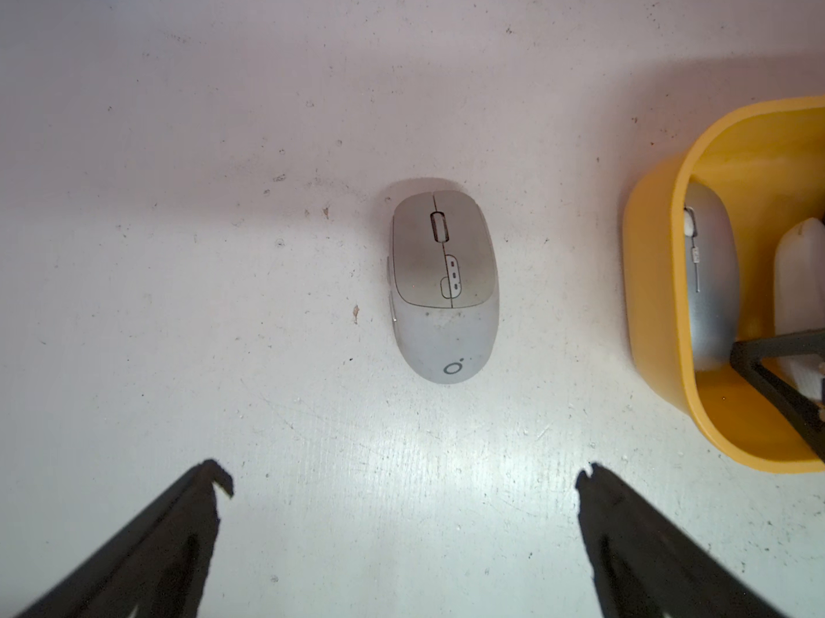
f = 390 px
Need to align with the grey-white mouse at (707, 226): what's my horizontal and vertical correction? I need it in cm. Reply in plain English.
Along its own axes, the gripper should go toward the grey-white mouse at (707, 226) by 18 cm to the right and 1 cm up.
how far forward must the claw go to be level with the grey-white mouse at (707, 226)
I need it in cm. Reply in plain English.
Ignoring sideways offset, the grey-white mouse at (707, 226) is ahead of the fingertips along the approach axis by 15 cm.
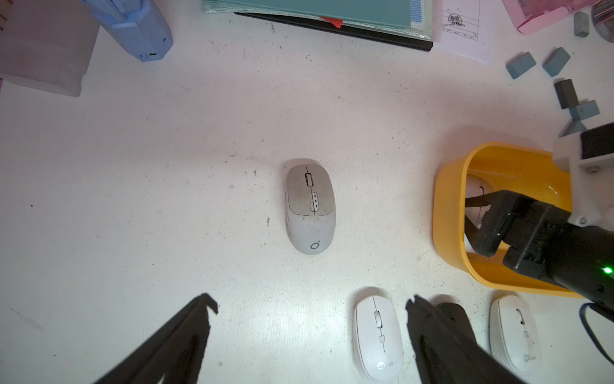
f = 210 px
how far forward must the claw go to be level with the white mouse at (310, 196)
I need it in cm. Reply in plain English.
Ignoring sideways offset, the white mouse at (310, 196) is ahead of the fingertips along the approach axis by 17 cm.
